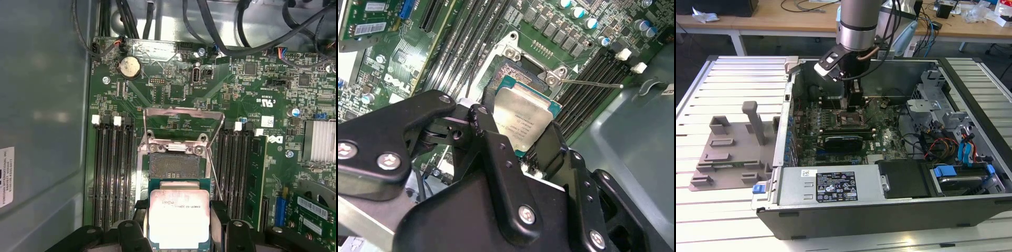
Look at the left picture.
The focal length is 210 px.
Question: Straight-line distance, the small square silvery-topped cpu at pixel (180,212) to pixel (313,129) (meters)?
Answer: Looks like 0.162 m.

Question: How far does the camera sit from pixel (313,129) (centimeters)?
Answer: About 20.7 cm.

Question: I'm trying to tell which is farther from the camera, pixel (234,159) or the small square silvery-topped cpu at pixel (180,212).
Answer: The farther one is pixel (234,159).

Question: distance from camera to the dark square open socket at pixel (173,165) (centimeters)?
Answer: Looks like 20.9 cm.

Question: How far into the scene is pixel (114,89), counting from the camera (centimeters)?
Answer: I'd say 21.2 cm.

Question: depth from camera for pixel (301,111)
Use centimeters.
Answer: The depth is 21.9 cm.

